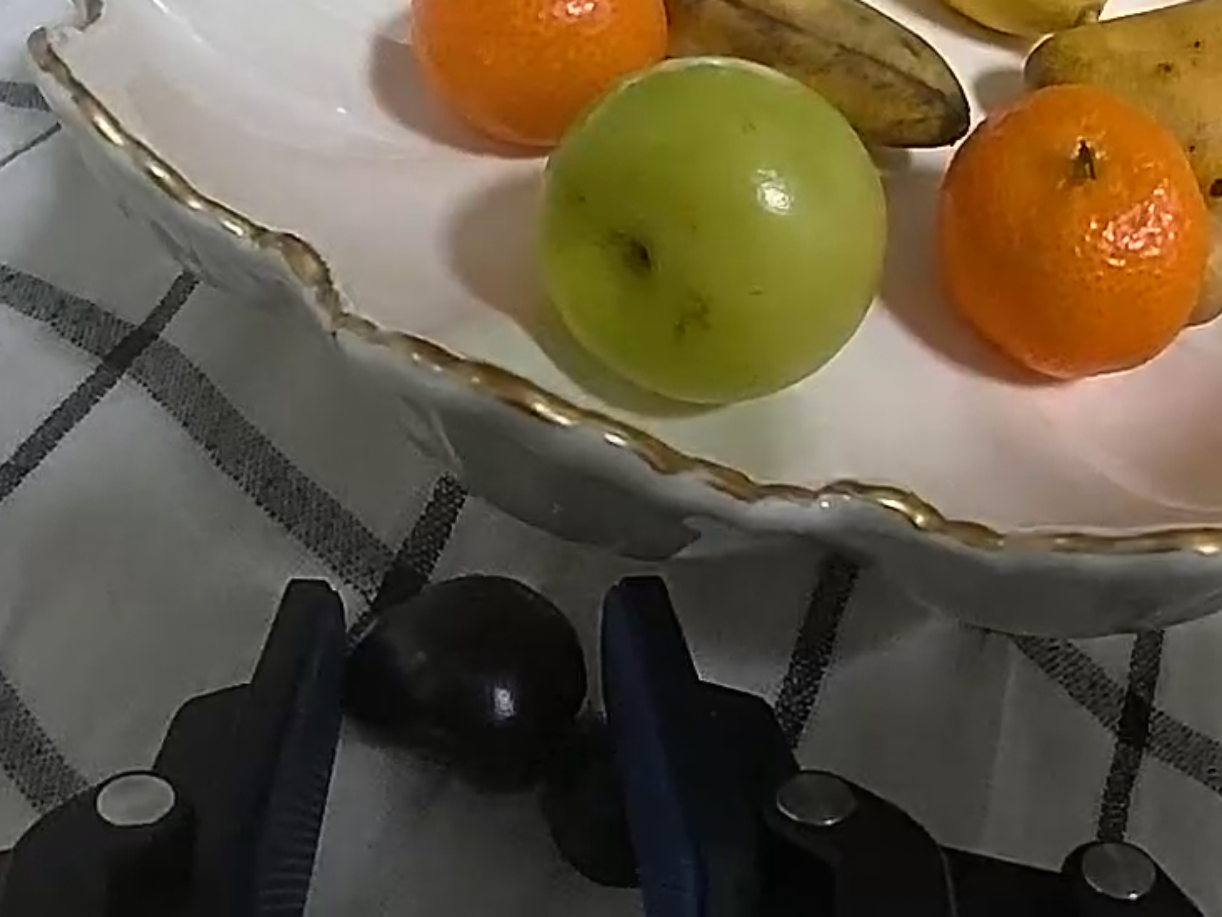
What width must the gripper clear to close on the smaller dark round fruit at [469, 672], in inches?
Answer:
Something like 1.1 inches.
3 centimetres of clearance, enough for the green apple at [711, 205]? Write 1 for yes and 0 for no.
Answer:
0
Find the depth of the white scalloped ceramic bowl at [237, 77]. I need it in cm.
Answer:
Close to 16.2 centimetres.
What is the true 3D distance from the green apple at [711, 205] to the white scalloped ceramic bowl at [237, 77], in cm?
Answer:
Roughly 8.3 centimetres.
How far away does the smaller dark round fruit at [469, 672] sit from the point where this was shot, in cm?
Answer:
Approximately 11.3 centimetres.
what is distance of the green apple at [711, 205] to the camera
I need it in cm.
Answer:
12.2 centimetres.
